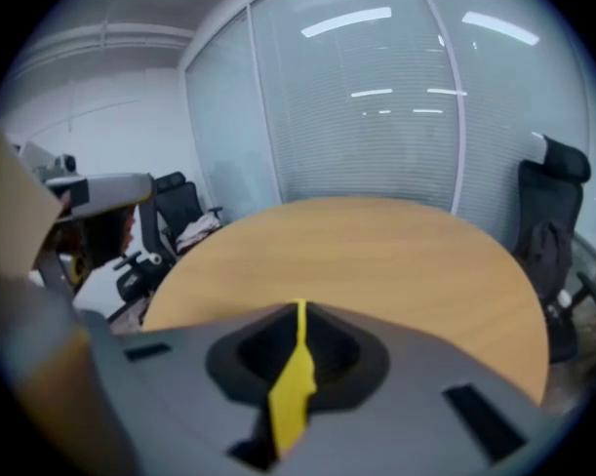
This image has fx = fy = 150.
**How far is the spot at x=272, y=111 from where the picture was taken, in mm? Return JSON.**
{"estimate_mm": 756}

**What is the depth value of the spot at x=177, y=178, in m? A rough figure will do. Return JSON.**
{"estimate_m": 1.29}

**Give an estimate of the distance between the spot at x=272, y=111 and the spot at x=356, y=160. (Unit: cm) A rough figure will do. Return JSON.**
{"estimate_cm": 63}

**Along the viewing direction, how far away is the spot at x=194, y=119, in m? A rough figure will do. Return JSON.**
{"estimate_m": 1.13}

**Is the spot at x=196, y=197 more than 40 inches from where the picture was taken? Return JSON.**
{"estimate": true}

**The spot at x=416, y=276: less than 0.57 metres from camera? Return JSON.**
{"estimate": true}

